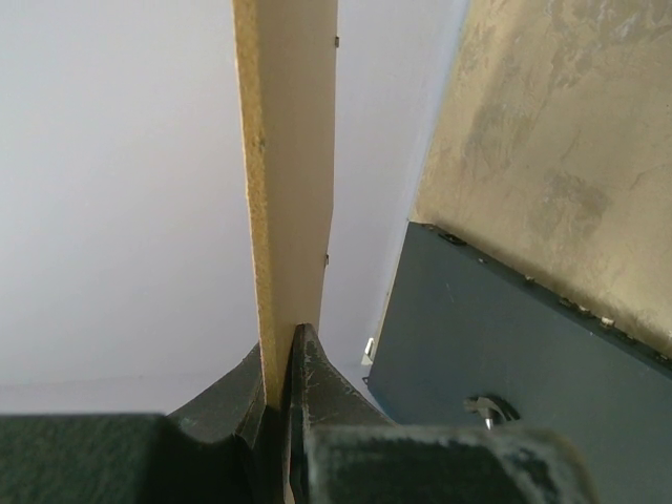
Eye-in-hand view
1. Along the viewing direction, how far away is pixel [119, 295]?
About 63.2 cm.
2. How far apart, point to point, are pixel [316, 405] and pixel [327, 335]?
About 72.8 cm.
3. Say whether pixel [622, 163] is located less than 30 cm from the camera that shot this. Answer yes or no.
No.
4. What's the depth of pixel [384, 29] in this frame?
About 61.7 cm.
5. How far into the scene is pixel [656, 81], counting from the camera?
About 39.9 cm.
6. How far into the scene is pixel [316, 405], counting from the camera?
About 8.1 cm.
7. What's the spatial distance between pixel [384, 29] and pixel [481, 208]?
About 27.6 cm.
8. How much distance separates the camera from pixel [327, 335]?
About 79.9 cm.
